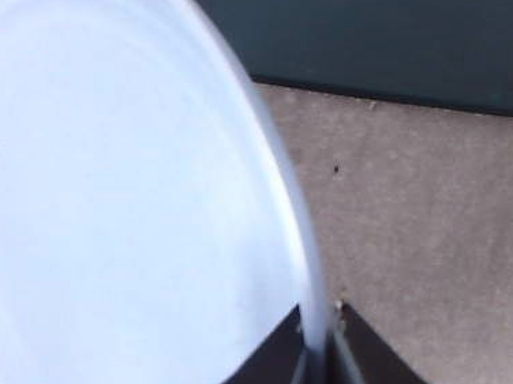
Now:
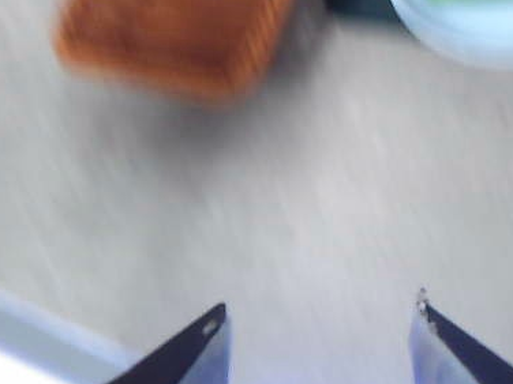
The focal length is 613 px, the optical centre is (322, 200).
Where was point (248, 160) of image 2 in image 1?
hidden
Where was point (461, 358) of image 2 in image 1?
on the gripper
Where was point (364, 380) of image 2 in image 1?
out of view
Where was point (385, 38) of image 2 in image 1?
hidden
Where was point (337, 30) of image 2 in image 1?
hidden
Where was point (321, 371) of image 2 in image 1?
out of view
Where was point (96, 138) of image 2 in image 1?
out of view
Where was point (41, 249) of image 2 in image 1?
out of view
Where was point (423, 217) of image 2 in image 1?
hidden
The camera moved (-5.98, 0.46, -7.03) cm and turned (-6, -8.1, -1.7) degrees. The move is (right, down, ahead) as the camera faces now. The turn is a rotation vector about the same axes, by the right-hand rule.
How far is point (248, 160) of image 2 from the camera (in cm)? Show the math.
Same point in image 1: hidden, so can't triangulate
Depth ≈ 47.6 cm
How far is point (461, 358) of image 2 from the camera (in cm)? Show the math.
Same point in image 1: it moves with the camera, so can't triangulate
Depth ≈ 10.3 cm
